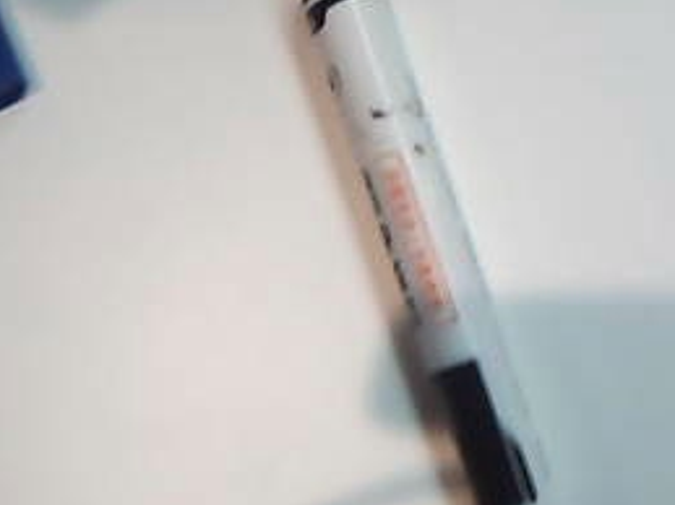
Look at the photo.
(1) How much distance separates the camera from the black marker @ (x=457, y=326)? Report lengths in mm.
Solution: roughly 230 millimeters
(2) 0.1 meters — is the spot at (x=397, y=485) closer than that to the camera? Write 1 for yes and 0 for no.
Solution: 0
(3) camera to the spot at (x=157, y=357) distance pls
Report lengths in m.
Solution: roughly 0.24 meters
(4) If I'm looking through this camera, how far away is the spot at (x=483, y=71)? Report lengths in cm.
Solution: roughly 25 centimeters
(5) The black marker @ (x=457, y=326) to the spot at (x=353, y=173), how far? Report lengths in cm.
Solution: roughly 4 centimeters
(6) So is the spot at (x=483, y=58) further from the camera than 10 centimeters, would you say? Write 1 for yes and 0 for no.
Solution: 1
